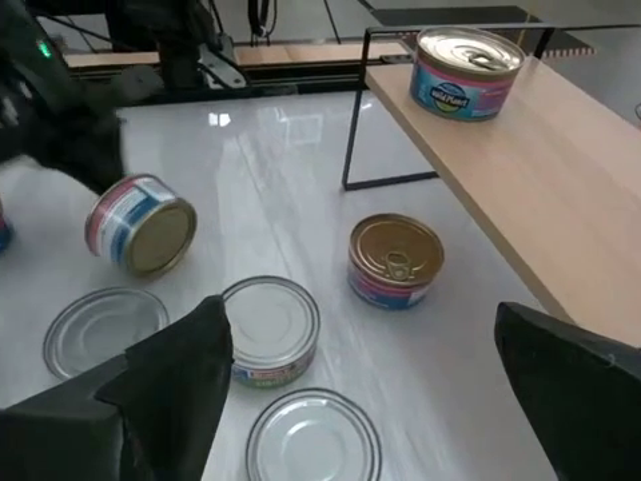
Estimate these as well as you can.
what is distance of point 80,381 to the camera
6.5cm
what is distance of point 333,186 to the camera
51.7cm
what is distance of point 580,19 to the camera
368.7cm
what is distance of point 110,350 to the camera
31.4cm
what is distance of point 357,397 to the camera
33.5cm
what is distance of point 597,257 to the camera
24.7cm
